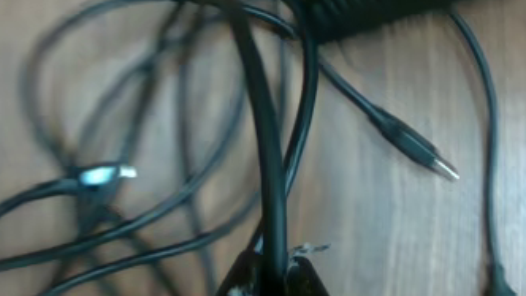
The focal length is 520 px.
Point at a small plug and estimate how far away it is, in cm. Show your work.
Position in the image: (398, 133)
Edge pixels: (371, 113), (456, 179)
Apparent size = sqrt((456 - 371)^2 + (179 - 113)^2) = 108 px
Actual size ≈ 5.3 cm
Distance from the camera = focal length * actual size / apparent size = 520 * 5.3 / 108 = 25.5 cm
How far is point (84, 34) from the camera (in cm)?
24.4
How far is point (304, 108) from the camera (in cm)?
24.2
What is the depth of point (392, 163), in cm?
24.8
